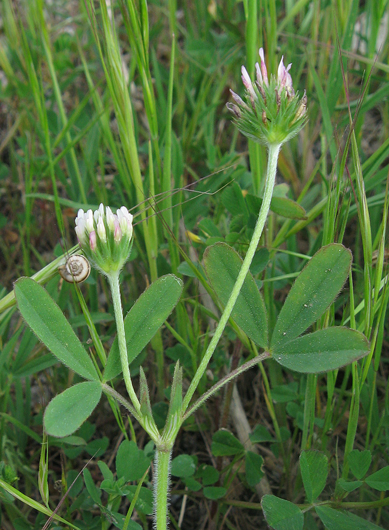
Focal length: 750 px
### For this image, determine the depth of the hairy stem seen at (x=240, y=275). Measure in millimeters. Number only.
151

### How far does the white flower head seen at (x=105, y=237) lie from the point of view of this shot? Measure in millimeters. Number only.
151

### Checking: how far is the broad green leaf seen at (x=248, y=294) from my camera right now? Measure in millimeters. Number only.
163

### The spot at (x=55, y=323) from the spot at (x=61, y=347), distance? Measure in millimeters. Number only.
6

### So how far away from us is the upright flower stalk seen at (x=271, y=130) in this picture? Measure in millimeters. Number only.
158

